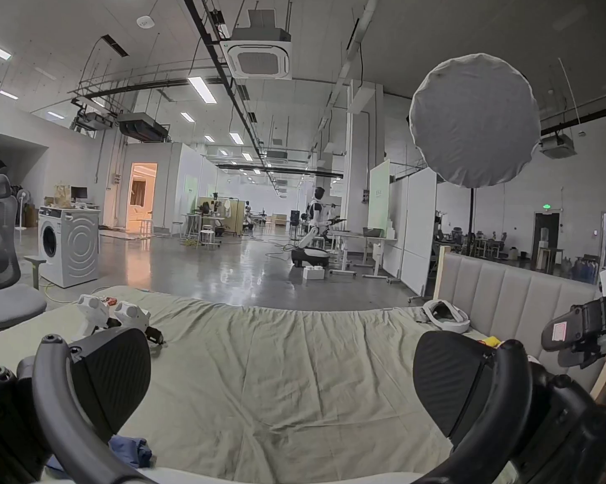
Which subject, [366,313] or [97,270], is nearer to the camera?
[366,313]

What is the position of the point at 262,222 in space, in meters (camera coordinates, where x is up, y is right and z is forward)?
(0.604, -1.291, 7.448)

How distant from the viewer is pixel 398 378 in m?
0.673

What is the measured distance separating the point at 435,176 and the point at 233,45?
3225 millimetres

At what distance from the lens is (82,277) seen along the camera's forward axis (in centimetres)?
180.4

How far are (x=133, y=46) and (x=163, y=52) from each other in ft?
2.955

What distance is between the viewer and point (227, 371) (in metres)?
0.645

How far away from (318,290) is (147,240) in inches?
185.64

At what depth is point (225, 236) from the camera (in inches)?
283.99

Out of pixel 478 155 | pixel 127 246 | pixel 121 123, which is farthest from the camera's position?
pixel 121 123

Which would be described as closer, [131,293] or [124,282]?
[131,293]

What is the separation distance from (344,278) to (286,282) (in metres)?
1.061

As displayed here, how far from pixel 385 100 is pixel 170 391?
25.935ft

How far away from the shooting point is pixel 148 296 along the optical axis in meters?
1.079

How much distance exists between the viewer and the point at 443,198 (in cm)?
775.1

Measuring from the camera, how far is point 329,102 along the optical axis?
20.320ft

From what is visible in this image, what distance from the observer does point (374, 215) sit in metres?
4.555

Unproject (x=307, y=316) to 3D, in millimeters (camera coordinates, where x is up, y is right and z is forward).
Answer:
(-375, 25, 1167)

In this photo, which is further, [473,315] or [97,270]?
[97,270]

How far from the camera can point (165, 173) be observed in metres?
6.369

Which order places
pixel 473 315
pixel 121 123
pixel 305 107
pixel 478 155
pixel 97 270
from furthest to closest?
pixel 305 107 → pixel 121 123 → pixel 97 270 → pixel 478 155 → pixel 473 315

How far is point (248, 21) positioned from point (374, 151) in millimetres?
4661

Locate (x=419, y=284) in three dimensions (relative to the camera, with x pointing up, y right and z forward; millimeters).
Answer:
(-601, 1598, 3009)
